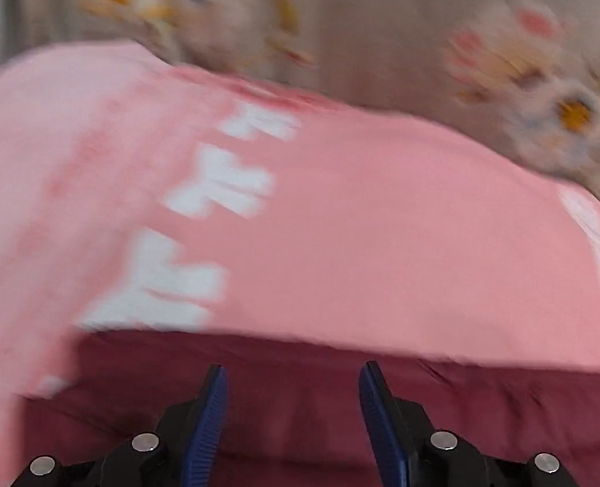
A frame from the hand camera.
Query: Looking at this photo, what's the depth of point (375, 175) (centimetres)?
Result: That's 41.5 cm.
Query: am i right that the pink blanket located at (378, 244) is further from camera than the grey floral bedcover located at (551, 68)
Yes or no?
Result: No
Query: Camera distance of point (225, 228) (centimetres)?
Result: Its depth is about 31.1 cm.
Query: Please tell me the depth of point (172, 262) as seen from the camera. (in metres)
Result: Depth: 0.267 m.
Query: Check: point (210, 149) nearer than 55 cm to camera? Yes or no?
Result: Yes
